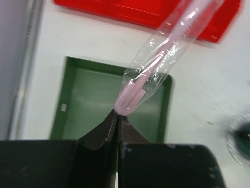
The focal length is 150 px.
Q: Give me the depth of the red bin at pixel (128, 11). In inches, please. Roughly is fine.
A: 12 inches
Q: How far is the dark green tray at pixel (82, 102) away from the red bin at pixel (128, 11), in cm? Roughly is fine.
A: 21 centimetres
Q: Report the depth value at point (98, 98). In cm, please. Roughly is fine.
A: 33 centimetres
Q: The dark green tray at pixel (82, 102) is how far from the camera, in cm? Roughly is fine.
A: 32 centimetres
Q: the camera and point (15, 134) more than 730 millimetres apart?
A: No
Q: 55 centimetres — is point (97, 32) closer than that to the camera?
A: Yes
